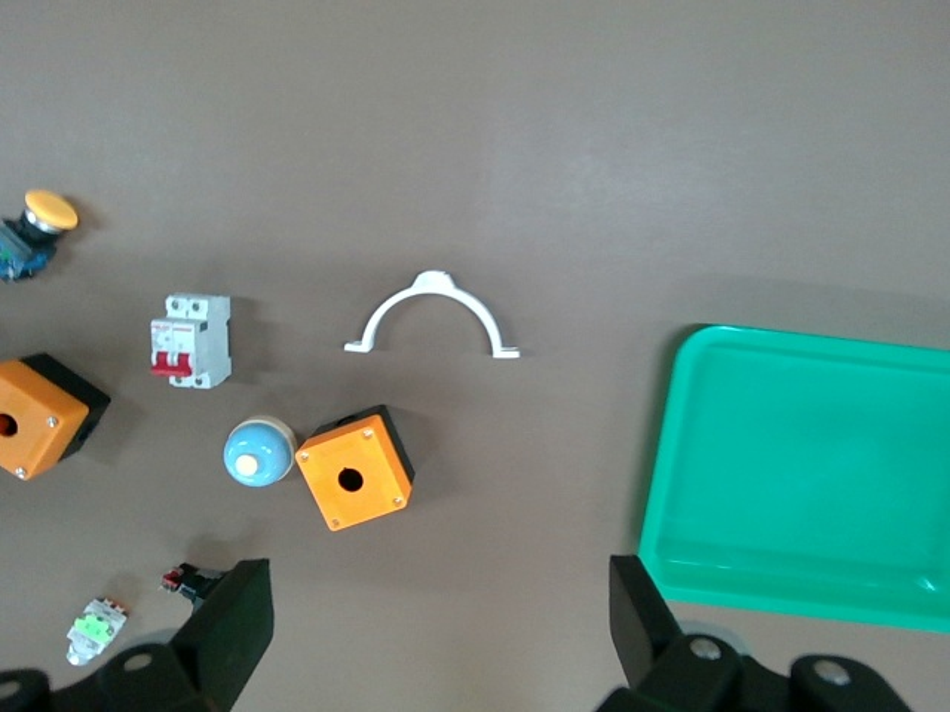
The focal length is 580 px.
### From the camera's view, which way would the circuit breaker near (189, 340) have to be slid to move it away from the gripper, right or left?
left

### From which side should air be blown at the circuit breaker to move it toward the photo's middle, left or right?
left

